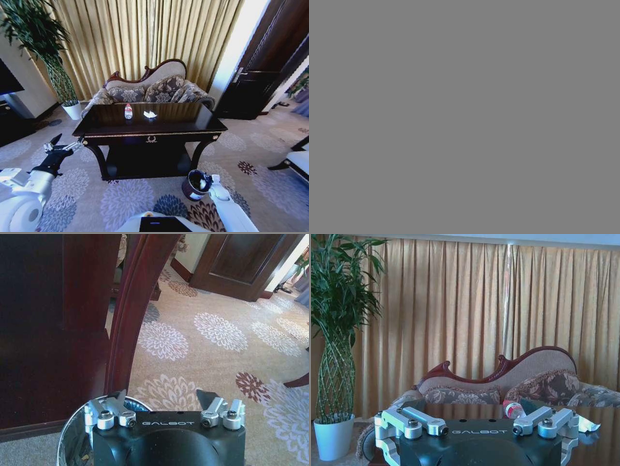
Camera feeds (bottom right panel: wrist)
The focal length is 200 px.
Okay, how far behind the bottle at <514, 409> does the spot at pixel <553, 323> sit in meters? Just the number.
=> 2.02
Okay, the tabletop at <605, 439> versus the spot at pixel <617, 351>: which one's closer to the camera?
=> tabletop at <605, 439>
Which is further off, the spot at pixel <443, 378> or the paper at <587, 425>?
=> spot at pixel <443, 378>
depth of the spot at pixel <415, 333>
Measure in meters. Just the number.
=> 2.57
